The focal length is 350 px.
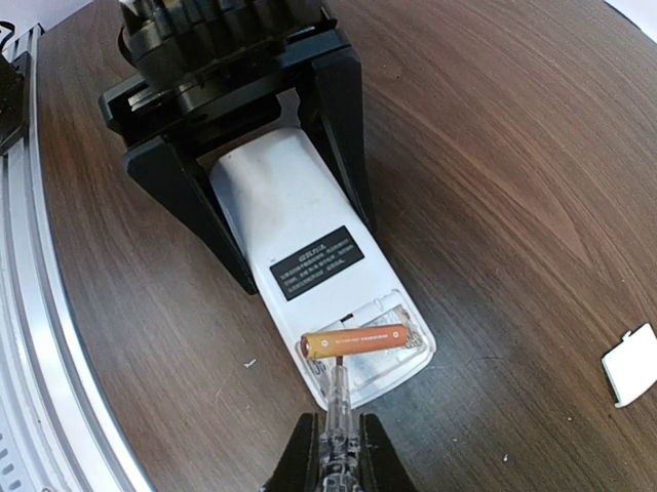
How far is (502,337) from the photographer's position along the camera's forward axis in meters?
0.16

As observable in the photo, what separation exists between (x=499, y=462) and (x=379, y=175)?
168mm

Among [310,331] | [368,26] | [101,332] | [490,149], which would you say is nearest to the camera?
[310,331]

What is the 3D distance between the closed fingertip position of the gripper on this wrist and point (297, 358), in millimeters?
45

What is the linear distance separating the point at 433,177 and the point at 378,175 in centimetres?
3.3

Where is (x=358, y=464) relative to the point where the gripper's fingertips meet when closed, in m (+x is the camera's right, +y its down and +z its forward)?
(0.004, -0.006, -0.026)

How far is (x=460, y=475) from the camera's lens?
0.437 feet

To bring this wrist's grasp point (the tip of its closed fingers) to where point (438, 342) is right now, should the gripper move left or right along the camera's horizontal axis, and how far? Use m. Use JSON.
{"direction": "right", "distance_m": 0.049}

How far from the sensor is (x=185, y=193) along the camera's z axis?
0.398 ft

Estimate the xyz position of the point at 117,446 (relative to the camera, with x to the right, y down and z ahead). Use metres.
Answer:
(-0.115, 0.108, 0.139)

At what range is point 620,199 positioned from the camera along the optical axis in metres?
0.19

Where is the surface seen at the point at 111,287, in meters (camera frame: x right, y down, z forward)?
(-0.129, 0.025, 0.173)

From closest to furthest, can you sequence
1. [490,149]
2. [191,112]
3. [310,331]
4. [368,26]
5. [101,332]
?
[191,112] → [310,331] → [101,332] → [490,149] → [368,26]

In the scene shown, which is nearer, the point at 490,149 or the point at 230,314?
the point at 230,314

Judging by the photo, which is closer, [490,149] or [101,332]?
[101,332]

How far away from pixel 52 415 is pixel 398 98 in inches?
11.82

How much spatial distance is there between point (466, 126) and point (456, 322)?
12.8 cm

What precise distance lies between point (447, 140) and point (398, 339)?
13.6cm

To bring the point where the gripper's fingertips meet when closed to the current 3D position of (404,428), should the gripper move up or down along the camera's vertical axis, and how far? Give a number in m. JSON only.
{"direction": "down", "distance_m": 0.031}

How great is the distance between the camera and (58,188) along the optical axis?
0.665 ft

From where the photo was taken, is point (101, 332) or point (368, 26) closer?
point (101, 332)

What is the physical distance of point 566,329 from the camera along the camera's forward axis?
0.16 meters

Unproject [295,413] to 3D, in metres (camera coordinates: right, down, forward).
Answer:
(-0.018, 0.079, 0.148)

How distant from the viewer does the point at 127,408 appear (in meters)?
0.15

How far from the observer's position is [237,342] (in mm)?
161

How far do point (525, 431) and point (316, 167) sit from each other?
0.17m

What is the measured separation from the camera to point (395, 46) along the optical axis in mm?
242
